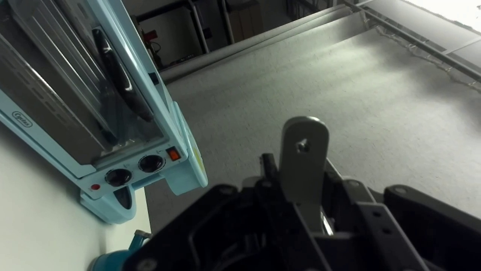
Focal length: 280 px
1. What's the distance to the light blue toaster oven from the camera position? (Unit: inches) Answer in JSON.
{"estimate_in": 15.7}
